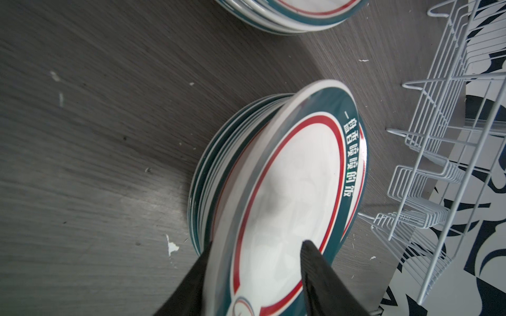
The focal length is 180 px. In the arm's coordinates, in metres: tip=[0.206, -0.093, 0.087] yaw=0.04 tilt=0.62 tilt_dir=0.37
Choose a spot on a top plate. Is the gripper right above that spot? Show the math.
Top plate: pixel (296, 178)
Spot straight below the gripper: (244, 235)
Gap right in the picture ≈ 0.056 m
Gap up in the picture ≈ 0.017 m
Picture right, in the arm's axes = (cos(yaw), sin(yaw)) = (cos(0.04), sin(0.04)) = (0.999, 0.040)
Picture up, in the arm's axes = (-sin(yaw), cos(yaw)) = (-0.040, 0.999)
Move = gap right * picture right + gap up * picture up = 0.056 * (0.999, 0.040) + 0.017 * (-0.040, 0.999) = (0.055, 0.019) m
Goal = tip + move = (0.206, -0.093) + (0.055, 0.019) = (0.261, -0.074) m
Distance to move = sqrt(0.055^2 + 0.019^2) = 0.058 m
Lined up (within 0.02 m)? 0.058 >= 0.02, so no
